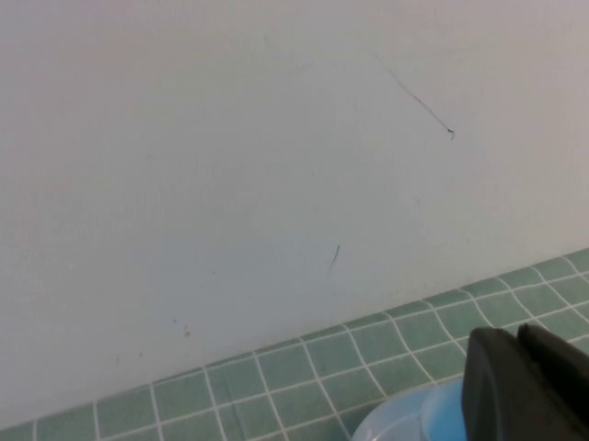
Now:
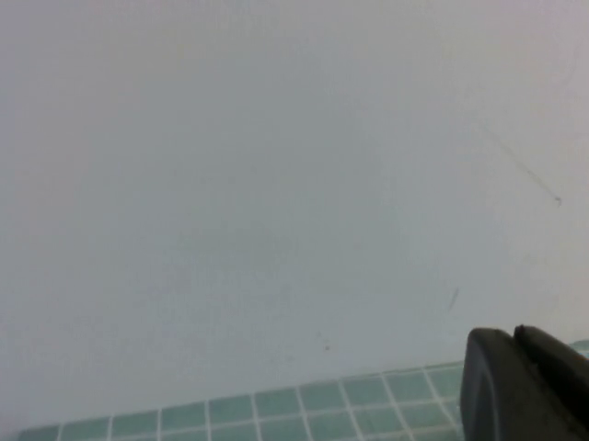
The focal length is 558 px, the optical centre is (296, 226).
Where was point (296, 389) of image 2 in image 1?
[151, 389]
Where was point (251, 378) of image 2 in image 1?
[90, 388]
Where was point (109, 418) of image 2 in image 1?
out of view
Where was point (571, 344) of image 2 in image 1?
[457, 292]
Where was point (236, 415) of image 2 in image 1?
[72, 438]
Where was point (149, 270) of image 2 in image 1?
out of view
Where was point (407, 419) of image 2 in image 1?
[282, 411]
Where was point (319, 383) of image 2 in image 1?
[180, 378]
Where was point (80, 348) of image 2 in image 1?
out of view
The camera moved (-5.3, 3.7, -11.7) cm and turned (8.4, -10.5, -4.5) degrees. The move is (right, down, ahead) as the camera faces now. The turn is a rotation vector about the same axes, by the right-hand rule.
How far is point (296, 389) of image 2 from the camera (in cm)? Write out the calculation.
Match in image 1: (151, 389)
Lens distortion: small
Without the rotation = (151, 389) rotated by (-8.4, 10.5, 4.5) degrees = (236, 467)
Parallax in y = 467 - 389 = 78 px
Pixels from centre = 467 - 226 = 241 px
Depth = (focal length × move down - pixels from centre × move ahead) / parallax = (558 × 3.7 - 241 × (-11.7)) / 78 = (2064.6 - (-2819.7)) / 78 = 4884.3 / 78 = 62.6 cm
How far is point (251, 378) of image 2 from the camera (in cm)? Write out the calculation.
Match in image 1: (90, 388)
Lens distortion: small
Without the rotation = (90, 388) rotated by (-8.4, 10.5, 4.5) degrees = (178, 457)
Parallax in y = 457 - 378 = 79 px
Pixels from centre = 457 - 226 = 231 px
Depth = (focal length × move down - pixels from centre × move ahead) / parallax = (558 × 3.7 - 231 × (-11.7)) / 79 = (2064.6 - (-2702.7)) / 79 = 4767.3 / 79 = 60.3 cm
